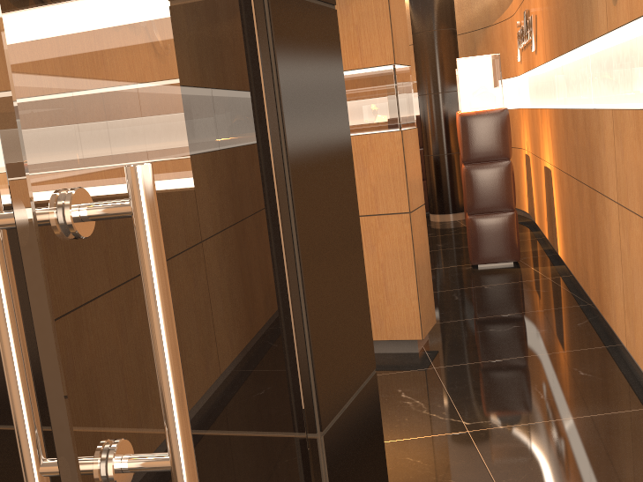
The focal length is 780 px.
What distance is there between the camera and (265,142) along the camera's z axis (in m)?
1.45

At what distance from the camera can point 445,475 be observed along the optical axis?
3352mm

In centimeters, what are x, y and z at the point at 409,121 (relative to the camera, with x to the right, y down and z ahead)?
(57, -77, 502)

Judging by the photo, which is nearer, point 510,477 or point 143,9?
point 143,9

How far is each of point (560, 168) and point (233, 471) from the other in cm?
590

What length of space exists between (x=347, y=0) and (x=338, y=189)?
3.33 m

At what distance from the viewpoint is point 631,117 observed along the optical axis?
373 centimetres

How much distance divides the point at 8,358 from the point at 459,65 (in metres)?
6.91

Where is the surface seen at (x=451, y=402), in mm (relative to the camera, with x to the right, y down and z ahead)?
(695, 865, 4175)

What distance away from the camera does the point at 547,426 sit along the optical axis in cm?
371

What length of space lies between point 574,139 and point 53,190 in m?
5.37

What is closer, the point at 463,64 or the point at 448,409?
the point at 448,409

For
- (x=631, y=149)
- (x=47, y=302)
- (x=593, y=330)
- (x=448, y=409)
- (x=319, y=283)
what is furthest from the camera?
(x=593, y=330)

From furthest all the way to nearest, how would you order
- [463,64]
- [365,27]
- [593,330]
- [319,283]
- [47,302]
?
[463,64] > [593,330] > [365,27] > [319,283] > [47,302]

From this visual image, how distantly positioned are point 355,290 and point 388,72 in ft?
10.5

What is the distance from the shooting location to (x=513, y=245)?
24.3 ft

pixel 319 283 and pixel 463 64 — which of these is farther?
pixel 463 64

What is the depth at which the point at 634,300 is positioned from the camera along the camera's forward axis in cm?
404

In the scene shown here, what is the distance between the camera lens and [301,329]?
1.54 metres

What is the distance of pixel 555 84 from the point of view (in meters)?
6.41

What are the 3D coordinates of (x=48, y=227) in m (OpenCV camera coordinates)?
(-0.23, -0.01, 0.67)

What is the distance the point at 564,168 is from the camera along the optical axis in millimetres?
6247

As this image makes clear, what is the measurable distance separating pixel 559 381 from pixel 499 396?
1.27ft
